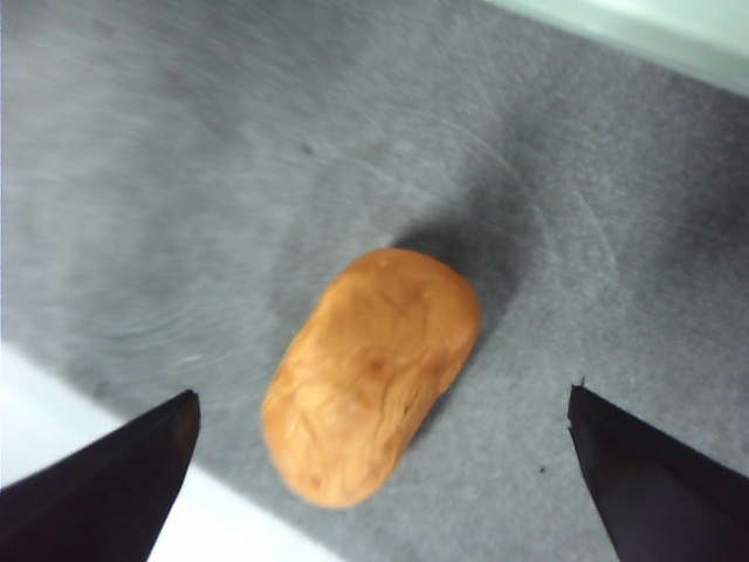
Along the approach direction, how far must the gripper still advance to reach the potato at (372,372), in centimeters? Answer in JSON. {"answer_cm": 2.8}
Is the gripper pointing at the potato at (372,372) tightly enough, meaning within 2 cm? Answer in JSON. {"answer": true}
